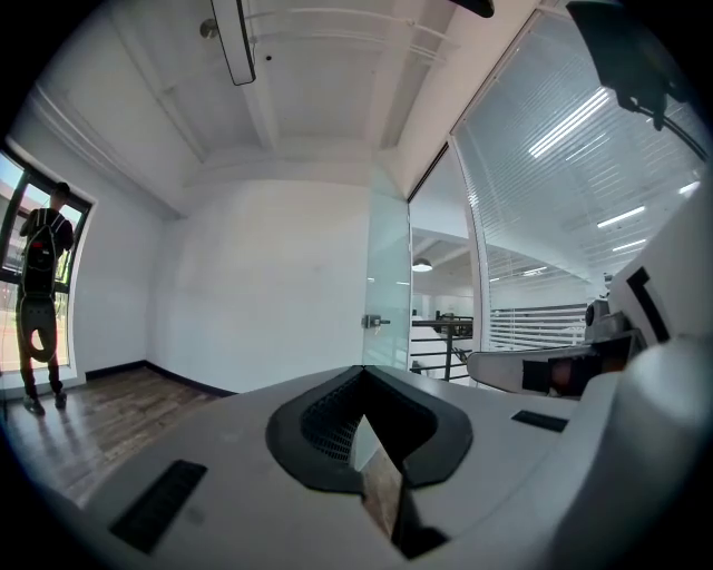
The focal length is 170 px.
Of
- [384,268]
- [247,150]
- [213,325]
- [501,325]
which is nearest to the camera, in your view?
[501,325]

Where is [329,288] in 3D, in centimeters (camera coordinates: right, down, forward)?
(-30.0, 5.1, 163.7)

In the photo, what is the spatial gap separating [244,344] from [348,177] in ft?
7.339

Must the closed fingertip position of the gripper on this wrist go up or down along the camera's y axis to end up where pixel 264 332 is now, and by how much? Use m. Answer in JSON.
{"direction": "down", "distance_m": 0.424}

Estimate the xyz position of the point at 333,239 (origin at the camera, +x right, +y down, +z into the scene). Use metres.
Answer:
(-0.271, -0.458, 1.707)

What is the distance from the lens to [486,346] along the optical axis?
672 millimetres

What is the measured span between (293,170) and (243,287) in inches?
60.60

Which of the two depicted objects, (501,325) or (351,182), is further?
(351,182)

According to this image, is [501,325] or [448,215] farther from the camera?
[448,215]

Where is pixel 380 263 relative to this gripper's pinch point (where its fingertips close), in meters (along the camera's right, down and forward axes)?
(0.122, -0.181, 0.926)

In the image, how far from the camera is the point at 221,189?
1571 millimetres

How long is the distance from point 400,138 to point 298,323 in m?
2.857

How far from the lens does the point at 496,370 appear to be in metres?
0.110

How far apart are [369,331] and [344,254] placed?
3.351ft

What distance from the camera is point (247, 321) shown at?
1.469 m

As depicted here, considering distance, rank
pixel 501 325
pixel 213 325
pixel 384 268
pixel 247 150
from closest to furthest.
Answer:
pixel 501 325, pixel 384 268, pixel 213 325, pixel 247 150

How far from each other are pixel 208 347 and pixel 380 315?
5.952ft

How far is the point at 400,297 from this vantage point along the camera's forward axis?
1380 mm

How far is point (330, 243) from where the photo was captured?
1696 mm

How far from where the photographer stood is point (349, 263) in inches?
67.00

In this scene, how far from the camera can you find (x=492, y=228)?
0.679m

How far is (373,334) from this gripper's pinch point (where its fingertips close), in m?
0.847

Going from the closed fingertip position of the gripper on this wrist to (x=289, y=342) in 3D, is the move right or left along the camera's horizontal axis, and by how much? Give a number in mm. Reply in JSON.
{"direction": "left", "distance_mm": 692}

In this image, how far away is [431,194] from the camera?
64.98 inches

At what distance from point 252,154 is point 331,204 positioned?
4.996ft

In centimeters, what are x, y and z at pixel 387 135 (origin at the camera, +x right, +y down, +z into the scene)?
(39.9, -216.7, 195.8)

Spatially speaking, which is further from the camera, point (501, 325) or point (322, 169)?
point (322, 169)
